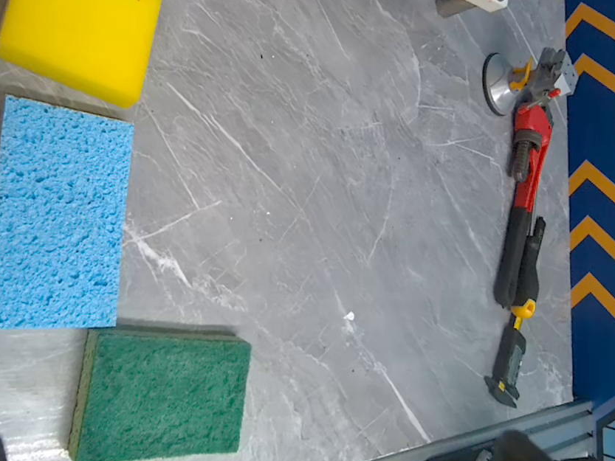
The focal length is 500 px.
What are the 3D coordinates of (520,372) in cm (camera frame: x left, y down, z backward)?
(-26.1, 16.3, -68.1)

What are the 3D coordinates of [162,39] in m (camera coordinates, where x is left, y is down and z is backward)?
(0.106, -0.129, -0.336)

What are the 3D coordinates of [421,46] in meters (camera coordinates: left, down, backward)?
(-0.120, -0.190, -0.544)

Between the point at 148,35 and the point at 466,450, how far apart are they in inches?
20.38

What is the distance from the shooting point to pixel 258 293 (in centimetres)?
39.7

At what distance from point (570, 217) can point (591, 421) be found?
0.932 feet

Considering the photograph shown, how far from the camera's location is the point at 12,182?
0.857 ft

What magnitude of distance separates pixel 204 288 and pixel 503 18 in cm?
54.4

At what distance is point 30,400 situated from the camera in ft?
0.941

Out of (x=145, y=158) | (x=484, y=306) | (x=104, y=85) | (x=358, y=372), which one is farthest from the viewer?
(x=484, y=306)

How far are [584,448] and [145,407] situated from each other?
28.07 inches

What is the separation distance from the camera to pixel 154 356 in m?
0.319

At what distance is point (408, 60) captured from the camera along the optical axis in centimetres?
52.9

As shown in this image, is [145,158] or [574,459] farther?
[574,459]

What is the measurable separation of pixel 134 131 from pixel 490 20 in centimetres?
51.2

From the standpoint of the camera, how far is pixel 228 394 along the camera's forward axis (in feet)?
1.174

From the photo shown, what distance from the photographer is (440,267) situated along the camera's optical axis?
565mm

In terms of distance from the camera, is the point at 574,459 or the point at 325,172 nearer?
the point at 325,172

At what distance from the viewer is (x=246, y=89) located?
38.6 cm

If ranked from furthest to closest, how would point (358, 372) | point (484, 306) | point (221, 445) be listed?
point (484, 306)
point (358, 372)
point (221, 445)

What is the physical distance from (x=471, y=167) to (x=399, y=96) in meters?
0.145

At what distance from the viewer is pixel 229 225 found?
0.378 meters

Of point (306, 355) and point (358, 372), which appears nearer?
point (306, 355)
